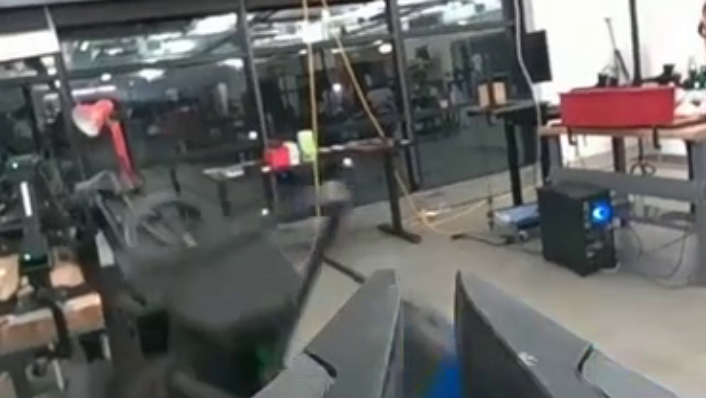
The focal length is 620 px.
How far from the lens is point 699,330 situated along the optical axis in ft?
9.535

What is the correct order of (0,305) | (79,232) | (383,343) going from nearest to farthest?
(383,343)
(79,232)
(0,305)

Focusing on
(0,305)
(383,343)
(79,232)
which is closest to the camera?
(383,343)

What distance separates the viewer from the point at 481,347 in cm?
8.8

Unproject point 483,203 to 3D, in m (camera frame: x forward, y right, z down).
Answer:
(5.735, 1.212, 0.041)

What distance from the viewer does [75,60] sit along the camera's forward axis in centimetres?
495.9

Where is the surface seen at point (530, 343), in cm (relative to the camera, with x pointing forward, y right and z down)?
(7.6, 2.2, 1.8)

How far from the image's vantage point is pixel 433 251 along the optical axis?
4.655 m

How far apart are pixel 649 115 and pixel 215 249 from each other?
3620 millimetres

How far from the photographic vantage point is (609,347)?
290.3cm

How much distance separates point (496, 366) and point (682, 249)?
4.343 meters

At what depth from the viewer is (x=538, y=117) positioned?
439.8 cm

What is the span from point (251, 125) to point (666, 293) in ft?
11.386

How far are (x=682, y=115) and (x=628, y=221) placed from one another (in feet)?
2.372

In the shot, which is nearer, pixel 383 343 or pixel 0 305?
pixel 383 343

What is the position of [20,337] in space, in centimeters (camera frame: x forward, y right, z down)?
(170.2, -88.7, 37.0)

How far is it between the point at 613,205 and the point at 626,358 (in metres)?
1.229

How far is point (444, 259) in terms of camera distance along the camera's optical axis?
14.660 ft

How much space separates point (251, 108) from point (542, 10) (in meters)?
2.835

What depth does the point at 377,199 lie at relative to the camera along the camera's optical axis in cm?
574.9

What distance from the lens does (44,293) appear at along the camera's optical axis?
183.2 cm
